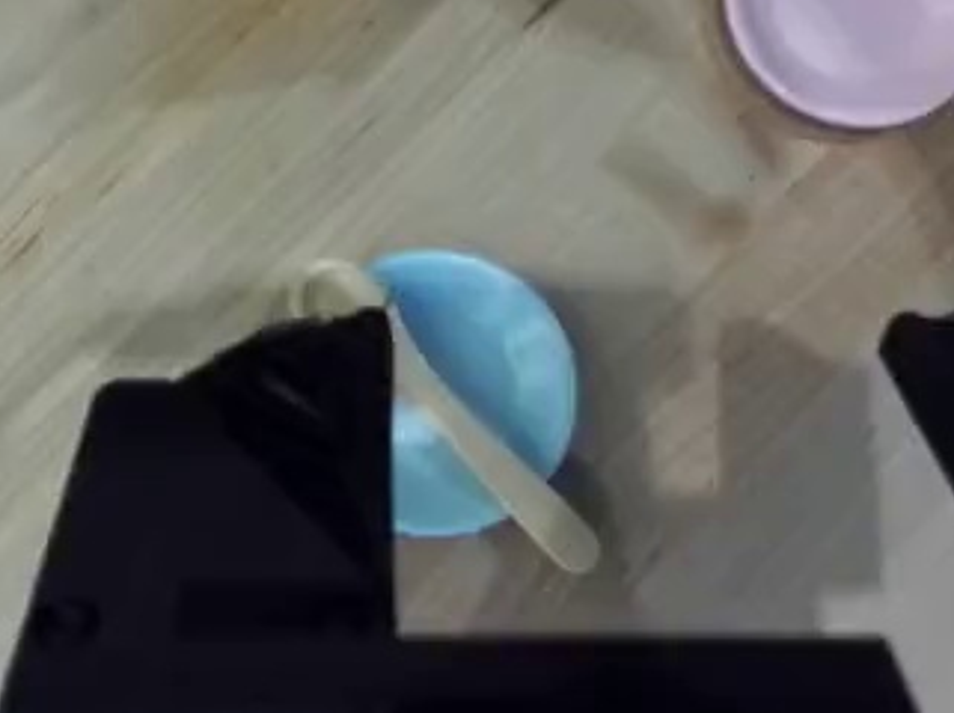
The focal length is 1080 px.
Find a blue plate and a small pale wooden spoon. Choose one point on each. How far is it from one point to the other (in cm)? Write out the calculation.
Blue plate: at (479, 319), depth ≈ 30.7 cm
Small pale wooden spoon: at (334, 289), depth ≈ 29.7 cm
Gap across the image ≈ 4.2 cm
Depth gap = 30.7 - 29.7 = 1.0 cm
Straight-line distance = √(gap across the image² + depth gap²) = √(4.2² + 1.0²) = 4.3 cm
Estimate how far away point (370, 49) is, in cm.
32.8
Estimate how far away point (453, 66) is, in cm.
32.7
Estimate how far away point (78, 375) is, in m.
0.31
